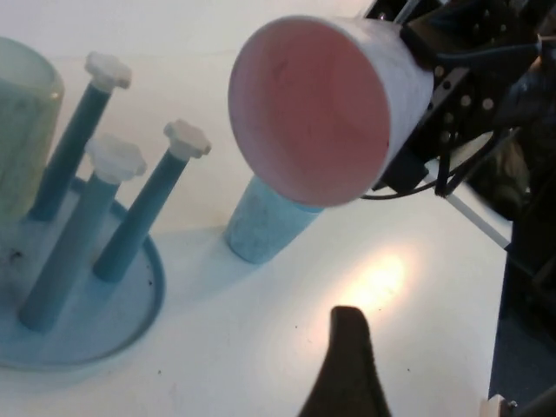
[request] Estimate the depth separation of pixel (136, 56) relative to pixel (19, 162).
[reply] 40.8cm
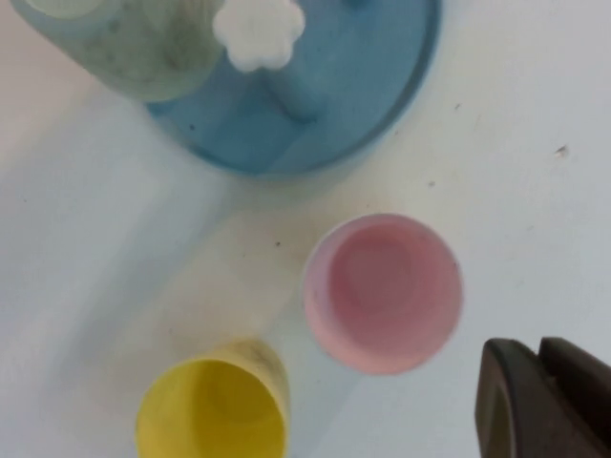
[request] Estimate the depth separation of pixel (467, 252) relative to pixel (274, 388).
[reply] 6.4cm
